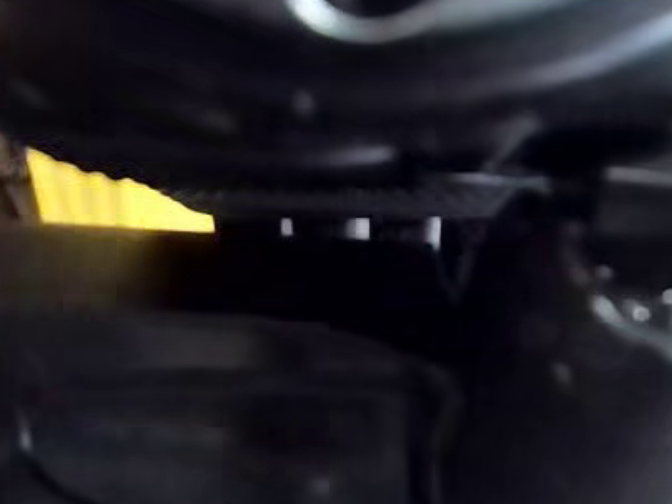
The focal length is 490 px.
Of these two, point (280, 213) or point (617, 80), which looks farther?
point (280, 213)

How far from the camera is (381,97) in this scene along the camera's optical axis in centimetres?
5.2

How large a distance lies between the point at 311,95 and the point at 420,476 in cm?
6.7

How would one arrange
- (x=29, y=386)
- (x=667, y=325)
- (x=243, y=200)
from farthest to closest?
1. (x=29, y=386)
2. (x=243, y=200)
3. (x=667, y=325)

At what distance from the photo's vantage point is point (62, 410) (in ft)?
0.325

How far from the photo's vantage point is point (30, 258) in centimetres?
9.2

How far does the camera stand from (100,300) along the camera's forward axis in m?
0.085

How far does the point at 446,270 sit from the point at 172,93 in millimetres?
48

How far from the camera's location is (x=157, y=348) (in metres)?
0.087

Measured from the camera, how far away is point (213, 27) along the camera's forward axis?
5.0cm

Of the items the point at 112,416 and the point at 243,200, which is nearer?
the point at 243,200

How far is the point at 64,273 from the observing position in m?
0.090

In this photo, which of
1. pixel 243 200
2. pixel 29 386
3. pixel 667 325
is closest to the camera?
pixel 667 325

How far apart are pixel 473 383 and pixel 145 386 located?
0.062m

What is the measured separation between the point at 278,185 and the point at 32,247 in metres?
0.057

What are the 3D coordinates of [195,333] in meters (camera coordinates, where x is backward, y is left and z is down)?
(-0.084, 0.024, 0.014)

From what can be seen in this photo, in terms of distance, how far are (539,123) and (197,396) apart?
2.89 inches

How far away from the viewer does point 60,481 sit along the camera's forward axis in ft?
0.348

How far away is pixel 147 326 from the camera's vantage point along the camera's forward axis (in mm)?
85

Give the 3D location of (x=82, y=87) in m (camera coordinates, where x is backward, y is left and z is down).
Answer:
(-0.054, 0.026, -0.016)

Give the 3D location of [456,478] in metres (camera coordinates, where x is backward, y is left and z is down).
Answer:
(-0.064, -0.016, 0.031)

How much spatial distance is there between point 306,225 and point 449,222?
0.024 metres
